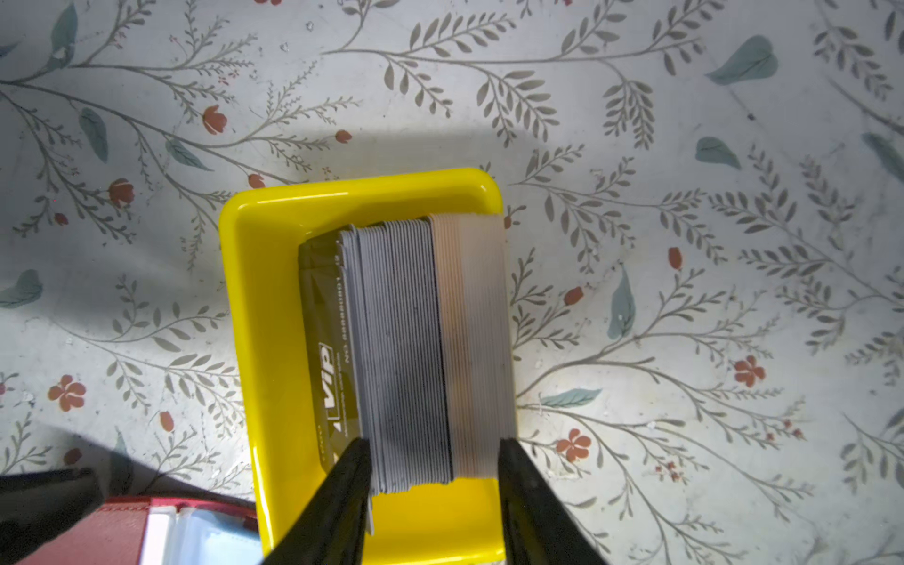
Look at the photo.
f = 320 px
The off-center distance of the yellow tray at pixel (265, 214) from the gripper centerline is 5.8 cm to the left.
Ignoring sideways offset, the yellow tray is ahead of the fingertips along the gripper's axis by 4.0 cm.
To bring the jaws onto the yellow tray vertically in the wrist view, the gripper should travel 5.8 cm up.
